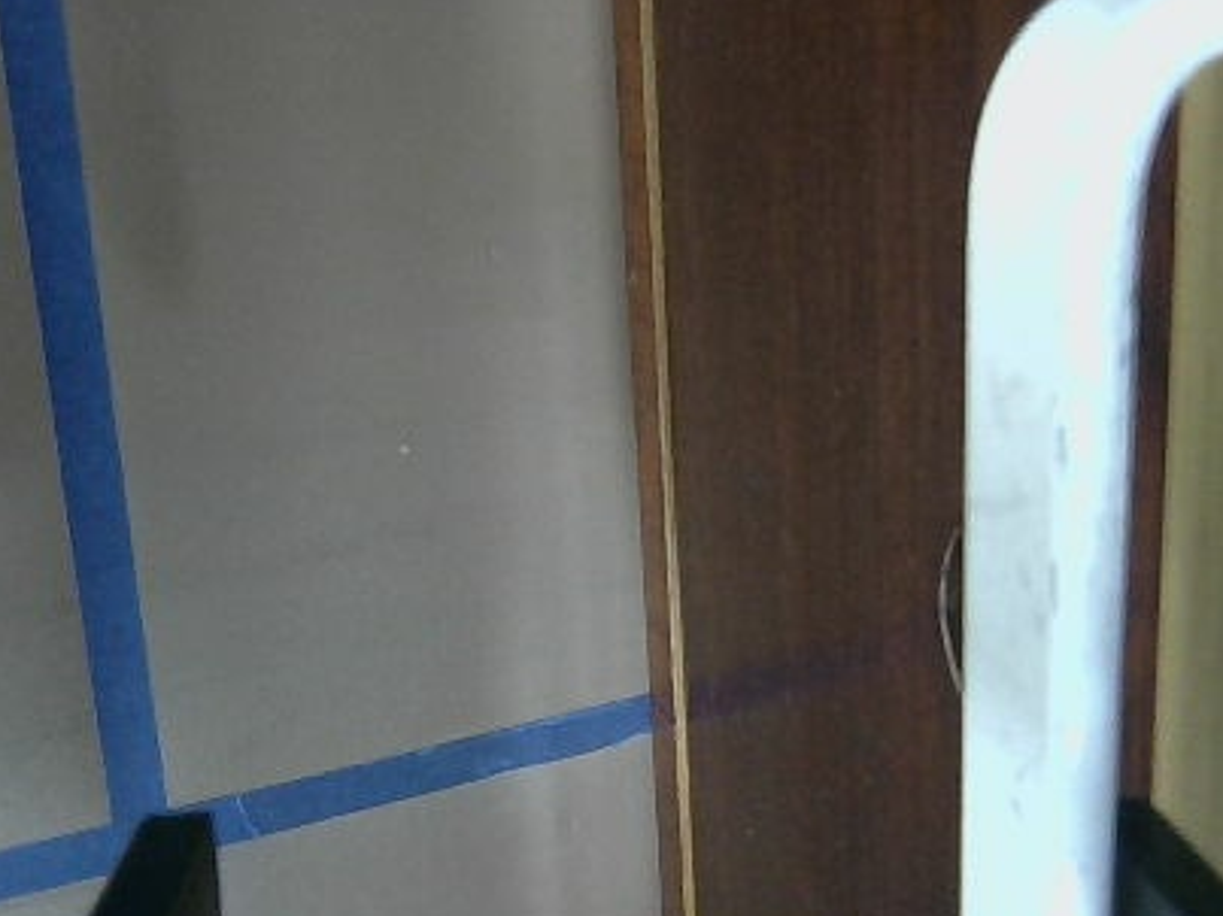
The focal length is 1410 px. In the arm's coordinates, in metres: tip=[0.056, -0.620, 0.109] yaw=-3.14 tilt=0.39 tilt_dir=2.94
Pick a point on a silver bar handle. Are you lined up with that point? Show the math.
Silver bar handle: pixel (1045, 514)
Going straight down, the gripper lands at: (365, 530)
Error right in the image ≈ 0.015 m
Error up in the image ≈ 0.050 m
Image right, in the arm's axes = (cos(yaw), sin(yaw)) = (cos(-3.14), sin(-3.14)) = (-1.000, -0.002)
Image up, in the arm's axes = (-sin(yaw), cos(yaw)) = (0.002, -1.000)
Move = error right × image right + error up × image up = 0.015 × (-1.000, -0.002) + 0.050 × (0.002, -1.000) = (-0.015, -0.050) m
Goal = tip + move = (0.056, -0.620) + (-0.015, -0.050) = (0.041, -0.670) m
Distance to move = √((-0.015)² + (-0.050)²) = 0.052 m
Lined up (within 0.02 m)? 0.052 ≥ 0.02, so no
